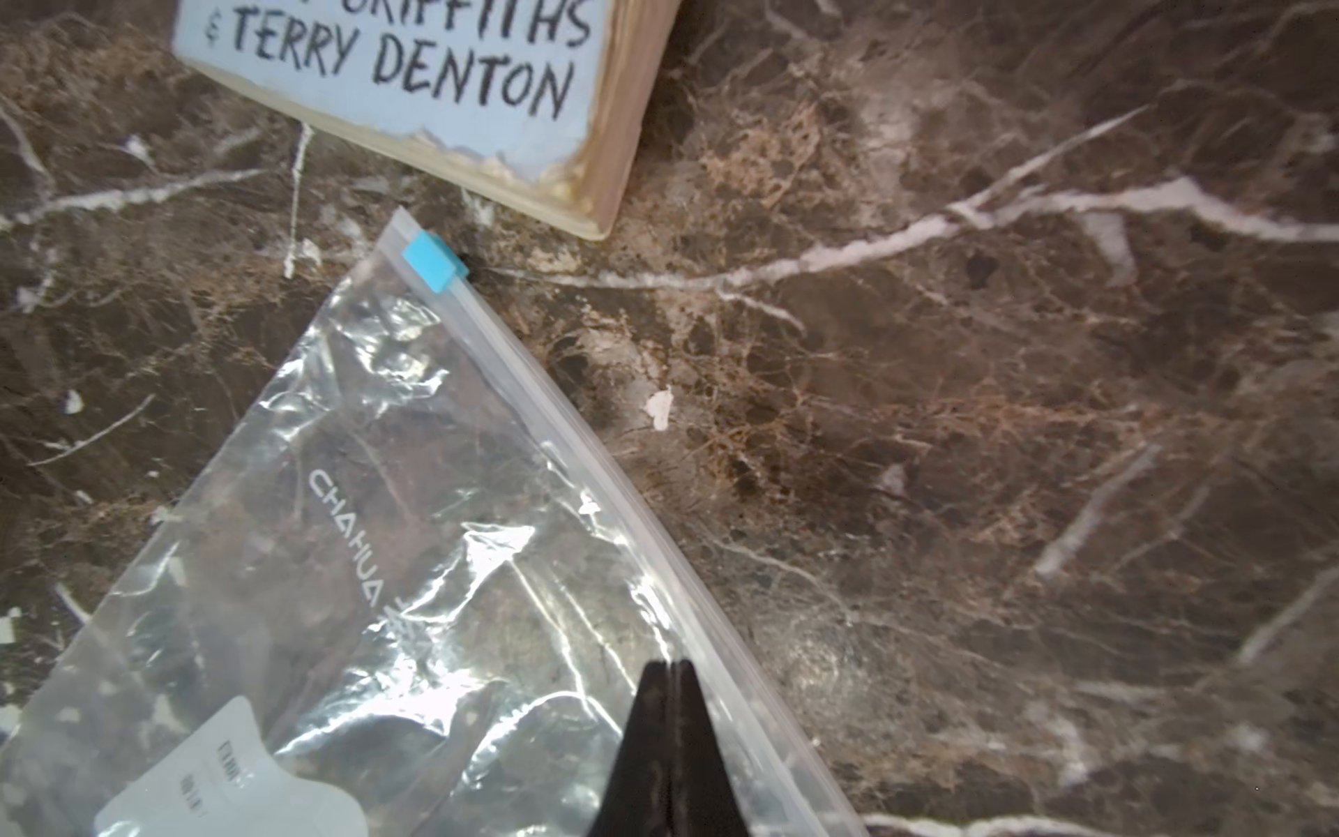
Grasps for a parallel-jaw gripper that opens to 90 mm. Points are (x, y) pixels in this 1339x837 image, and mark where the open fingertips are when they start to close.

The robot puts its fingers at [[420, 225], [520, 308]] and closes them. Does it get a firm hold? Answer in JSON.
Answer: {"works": true}

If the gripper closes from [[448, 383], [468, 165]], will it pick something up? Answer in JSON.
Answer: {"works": false, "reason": "blocked"}

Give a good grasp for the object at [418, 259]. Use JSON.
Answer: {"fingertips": [[392, 253], [531, 308]]}

